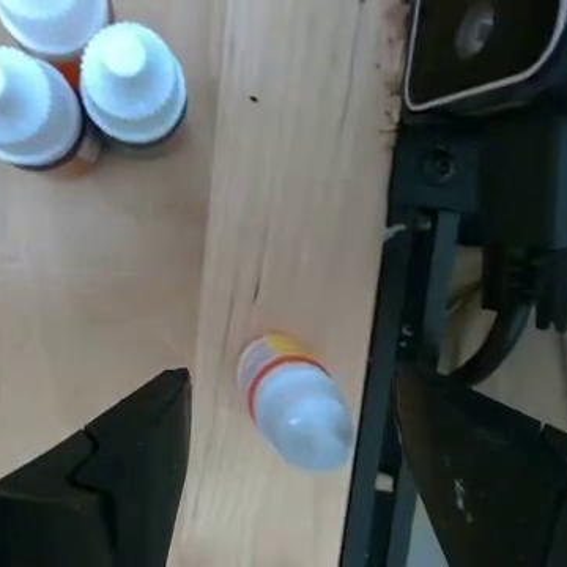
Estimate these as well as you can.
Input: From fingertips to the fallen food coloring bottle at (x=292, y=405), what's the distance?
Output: 1.8 cm
